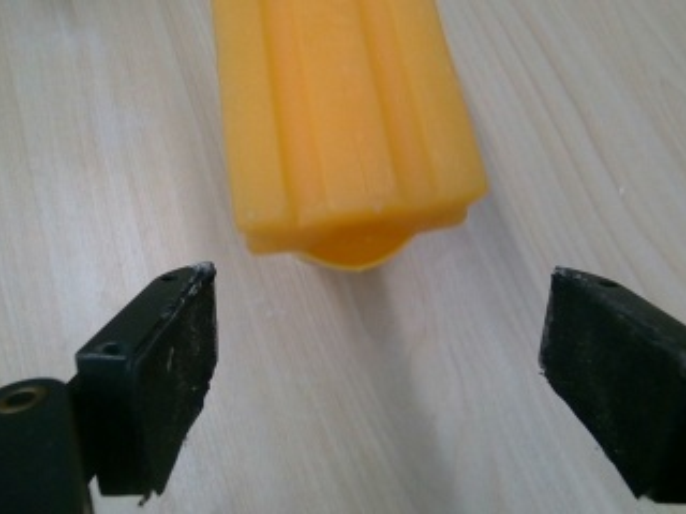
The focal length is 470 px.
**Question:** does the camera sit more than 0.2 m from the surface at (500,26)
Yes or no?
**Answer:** Yes

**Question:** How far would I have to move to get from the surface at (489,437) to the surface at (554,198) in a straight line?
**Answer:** About 0.115 m apart.

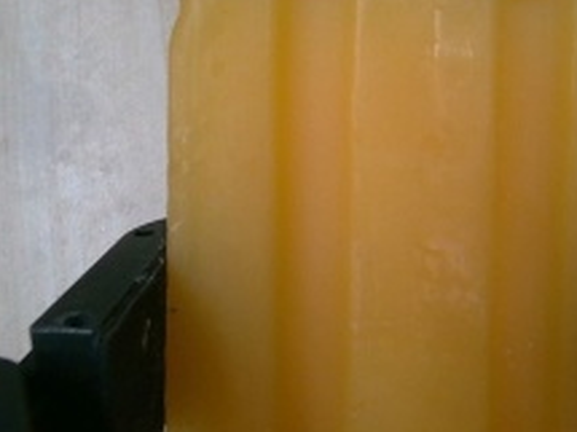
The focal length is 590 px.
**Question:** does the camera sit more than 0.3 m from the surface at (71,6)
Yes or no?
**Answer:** No

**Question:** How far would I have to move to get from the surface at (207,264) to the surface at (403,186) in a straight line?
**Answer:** About 0.027 m apart.

